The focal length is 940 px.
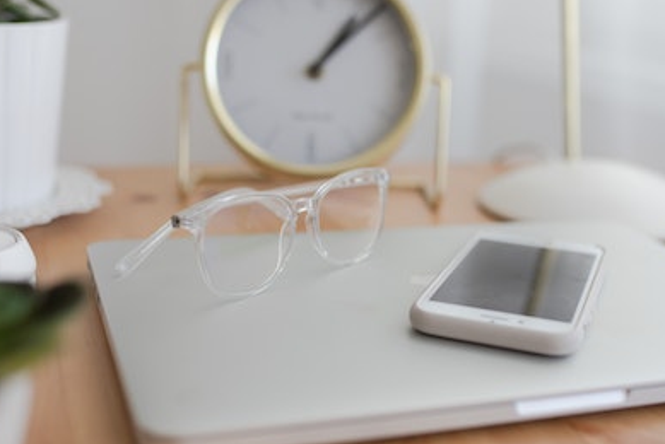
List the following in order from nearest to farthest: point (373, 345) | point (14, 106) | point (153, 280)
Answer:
1. point (373, 345)
2. point (153, 280)
3. point (14, 106)

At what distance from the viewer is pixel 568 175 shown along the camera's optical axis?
0.89 m

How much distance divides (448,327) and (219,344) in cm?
13

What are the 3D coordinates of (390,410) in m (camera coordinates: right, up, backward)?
(0.03, -0.09, -0.45)

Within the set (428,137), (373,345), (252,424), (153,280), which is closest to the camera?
(252,424)

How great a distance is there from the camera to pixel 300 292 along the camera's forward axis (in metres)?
0.60

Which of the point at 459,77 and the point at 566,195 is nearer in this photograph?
the point at 566,195

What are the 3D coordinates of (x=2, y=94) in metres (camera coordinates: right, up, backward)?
(-0.25, 0.10, -0.74)

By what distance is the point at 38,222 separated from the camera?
0.77m

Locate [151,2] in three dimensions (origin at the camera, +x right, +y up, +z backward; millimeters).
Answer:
(-248, 301, -1300)

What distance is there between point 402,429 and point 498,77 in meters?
1.09

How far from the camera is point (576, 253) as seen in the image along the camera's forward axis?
664mm

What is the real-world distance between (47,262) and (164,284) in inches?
6.2

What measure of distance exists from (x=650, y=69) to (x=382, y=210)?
1.96 feet

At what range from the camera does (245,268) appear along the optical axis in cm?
63

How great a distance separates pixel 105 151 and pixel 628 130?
0.72 metres

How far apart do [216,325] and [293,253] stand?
15 cm

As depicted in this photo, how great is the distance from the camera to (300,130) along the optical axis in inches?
35.4

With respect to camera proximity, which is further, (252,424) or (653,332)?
(653,332)

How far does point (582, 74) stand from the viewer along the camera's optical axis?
130cm

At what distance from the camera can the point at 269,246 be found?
0.68 meters

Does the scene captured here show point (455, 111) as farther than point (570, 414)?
Yes

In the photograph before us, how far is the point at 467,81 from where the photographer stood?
4.85 ft
